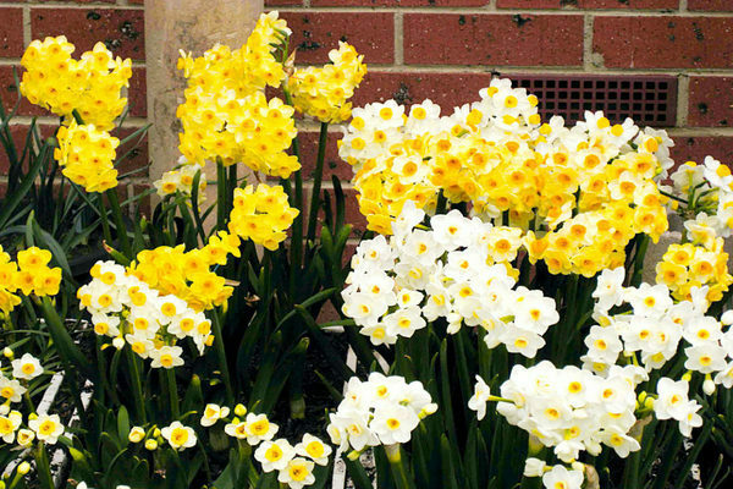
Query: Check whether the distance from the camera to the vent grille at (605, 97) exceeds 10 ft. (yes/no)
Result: No
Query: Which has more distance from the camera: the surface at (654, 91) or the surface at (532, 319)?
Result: The surface at (654, 91), I'd say.
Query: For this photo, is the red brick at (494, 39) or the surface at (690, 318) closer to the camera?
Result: The surface at (690, 318), by the look of it.
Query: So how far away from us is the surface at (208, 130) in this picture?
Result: Roughly 4.8 ft from the viewpoint.
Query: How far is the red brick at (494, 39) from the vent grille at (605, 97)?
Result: 0.5 ft
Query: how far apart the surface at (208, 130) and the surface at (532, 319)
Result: About 1.3 ft apart.
